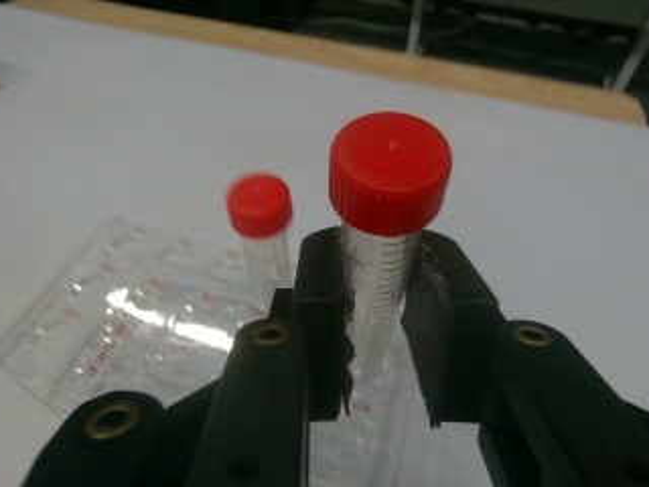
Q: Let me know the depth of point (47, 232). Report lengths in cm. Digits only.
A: 30.1
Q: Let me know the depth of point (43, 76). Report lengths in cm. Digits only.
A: 43.7
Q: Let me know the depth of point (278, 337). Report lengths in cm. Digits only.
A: 7.1
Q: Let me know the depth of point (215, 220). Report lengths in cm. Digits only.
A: 30.8
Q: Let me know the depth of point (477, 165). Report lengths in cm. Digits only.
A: 34.9
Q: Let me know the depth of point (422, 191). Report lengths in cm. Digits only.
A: 6.1
